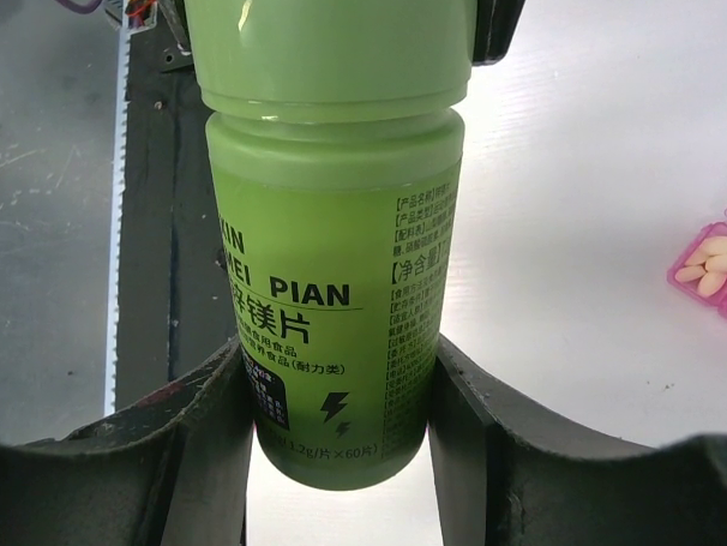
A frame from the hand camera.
real distance the spot at pixel <719, 113> to the green bottle located at <334, 287>: 29.1 centimeters.
depth of the green bottle located at <334, 287>: 8.2 centimeters.
the spot at pixel <631, 345> depth value: 26.6 centimeters.
